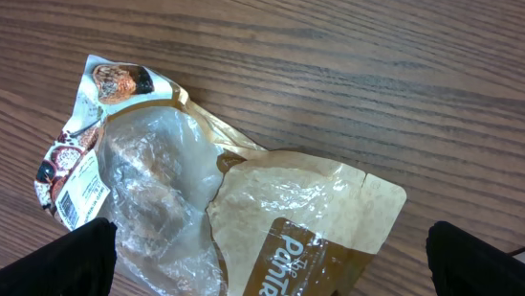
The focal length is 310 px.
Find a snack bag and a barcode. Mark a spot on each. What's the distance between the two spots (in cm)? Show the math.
Snack bag: pixel (245, 219), depth ≈ 18.7 cm
Barcode: pixel (68, 210), depth ≈ 20.0 cm
Offset across the image ≈ 11.7 cm
Depth offset = 20.0 − 18.7 = 1.3 cm
Total distance = √(offset across the image² + depth offset²) = √(11.7² + 1.3²) = 11.8 cm
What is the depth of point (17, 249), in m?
0.236
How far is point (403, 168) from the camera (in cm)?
20.9
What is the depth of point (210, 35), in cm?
22.6
